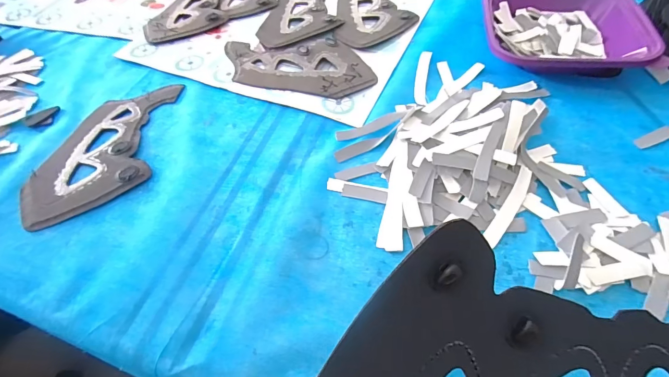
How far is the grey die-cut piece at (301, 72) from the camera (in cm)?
46.9
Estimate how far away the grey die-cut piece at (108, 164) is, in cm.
39.7
